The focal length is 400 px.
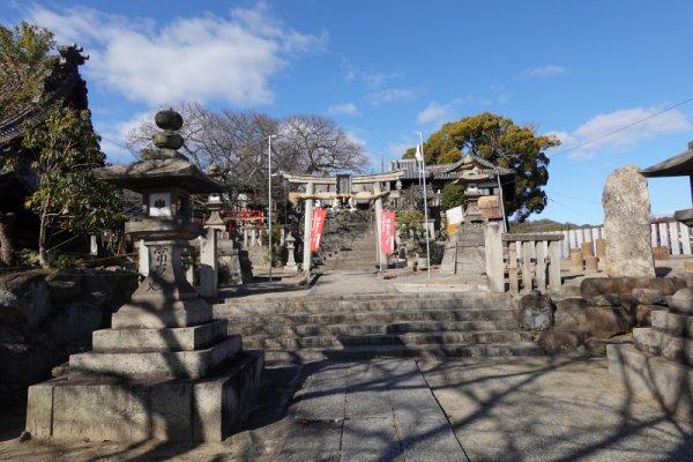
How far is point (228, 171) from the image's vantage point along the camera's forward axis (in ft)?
98.6

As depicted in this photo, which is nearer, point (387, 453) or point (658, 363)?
point (387, 453)

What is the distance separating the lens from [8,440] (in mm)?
3785

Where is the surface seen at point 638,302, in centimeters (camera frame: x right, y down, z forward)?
(501, 122, 679)

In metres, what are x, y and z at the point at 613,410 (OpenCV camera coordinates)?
(2.51, 1.69, 3.72)

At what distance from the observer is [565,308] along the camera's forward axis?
278 inches

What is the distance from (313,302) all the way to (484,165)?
64.6 feet

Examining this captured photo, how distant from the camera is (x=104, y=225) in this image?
8.97 meters

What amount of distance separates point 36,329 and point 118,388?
4364 millimetres

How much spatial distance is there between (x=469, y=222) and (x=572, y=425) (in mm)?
13419

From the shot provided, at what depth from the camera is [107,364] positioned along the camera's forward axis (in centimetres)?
386

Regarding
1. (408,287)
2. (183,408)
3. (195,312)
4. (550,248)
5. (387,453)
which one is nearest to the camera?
(387,453)

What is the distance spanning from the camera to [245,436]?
352cm

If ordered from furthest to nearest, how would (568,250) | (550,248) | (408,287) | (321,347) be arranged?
(568,250)
(408,287)
(550,248)
(321,347)

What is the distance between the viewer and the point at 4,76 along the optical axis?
760 cm

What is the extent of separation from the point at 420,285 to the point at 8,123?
12591 mm

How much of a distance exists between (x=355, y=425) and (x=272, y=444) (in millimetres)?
728

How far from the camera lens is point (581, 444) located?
9.96ft

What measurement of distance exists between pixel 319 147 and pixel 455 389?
33.9 m

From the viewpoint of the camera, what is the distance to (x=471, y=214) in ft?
54.0

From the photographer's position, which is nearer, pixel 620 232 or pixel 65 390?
pixel 65 390

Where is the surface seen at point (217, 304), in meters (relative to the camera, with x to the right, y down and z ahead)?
(-2.80, 1.59, 8.59)
